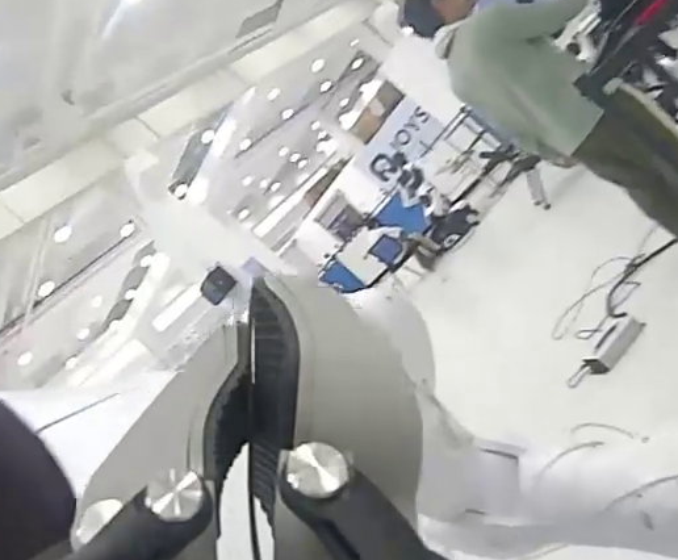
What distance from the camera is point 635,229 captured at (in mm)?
3534

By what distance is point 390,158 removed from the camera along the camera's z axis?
5981mm

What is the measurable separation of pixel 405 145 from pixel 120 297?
2954 mm

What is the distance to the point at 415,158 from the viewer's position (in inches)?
229.78

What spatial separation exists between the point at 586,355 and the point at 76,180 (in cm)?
383.5

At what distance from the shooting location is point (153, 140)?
17.465 ft

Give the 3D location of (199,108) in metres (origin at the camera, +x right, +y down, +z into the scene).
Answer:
(-1.208, -1.550, 5.696)

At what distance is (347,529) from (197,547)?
19 millimetres

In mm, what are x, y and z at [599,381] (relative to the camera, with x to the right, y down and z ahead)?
(1021, 403, 2646)

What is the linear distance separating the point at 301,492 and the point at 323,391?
0.02 metres

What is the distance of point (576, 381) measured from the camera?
2.78m

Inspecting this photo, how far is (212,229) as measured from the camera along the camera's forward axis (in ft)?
19.18

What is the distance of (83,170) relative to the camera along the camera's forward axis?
4.91m

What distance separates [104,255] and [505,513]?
5543 mm

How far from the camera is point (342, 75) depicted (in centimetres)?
664.2

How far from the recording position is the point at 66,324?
18.243ft

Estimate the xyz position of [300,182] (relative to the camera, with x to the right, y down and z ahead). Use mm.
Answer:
(-345, -992, 6583)

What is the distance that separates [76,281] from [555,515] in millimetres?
5577
